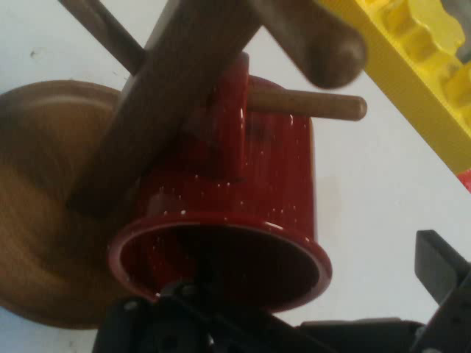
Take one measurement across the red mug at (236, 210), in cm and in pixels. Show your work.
Physical size ≈ 9.0 cm
Edges: (164, 153), (328, 283)
Apparent size = √((328 - 164)² + (283 - 153)²) = 209 px
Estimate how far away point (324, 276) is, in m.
0.190
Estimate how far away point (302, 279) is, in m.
0.210
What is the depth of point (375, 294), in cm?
35.0
